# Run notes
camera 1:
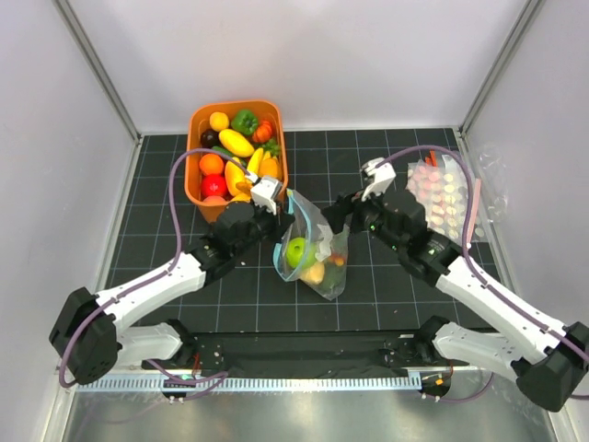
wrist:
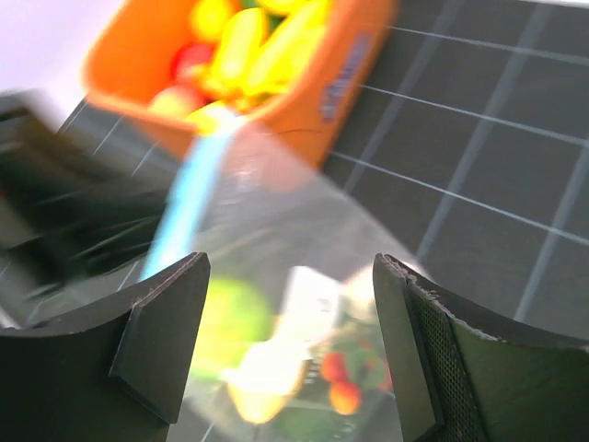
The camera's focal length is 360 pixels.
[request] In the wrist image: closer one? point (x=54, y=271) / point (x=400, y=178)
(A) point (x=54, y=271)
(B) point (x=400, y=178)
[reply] (A) point (x=54, y=271)
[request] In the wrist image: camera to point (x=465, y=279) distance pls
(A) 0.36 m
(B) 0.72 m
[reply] (A) 0.36 m
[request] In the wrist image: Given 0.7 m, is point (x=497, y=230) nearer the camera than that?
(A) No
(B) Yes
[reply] (B) Yes
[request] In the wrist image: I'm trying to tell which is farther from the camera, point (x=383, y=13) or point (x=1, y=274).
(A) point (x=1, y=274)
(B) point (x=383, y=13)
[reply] (B) point (x=383, y=13)
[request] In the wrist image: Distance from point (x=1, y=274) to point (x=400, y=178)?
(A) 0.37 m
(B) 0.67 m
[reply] (A) 0.37 m
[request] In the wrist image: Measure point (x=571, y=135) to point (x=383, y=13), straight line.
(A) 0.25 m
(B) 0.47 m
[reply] (A) 0.25 m
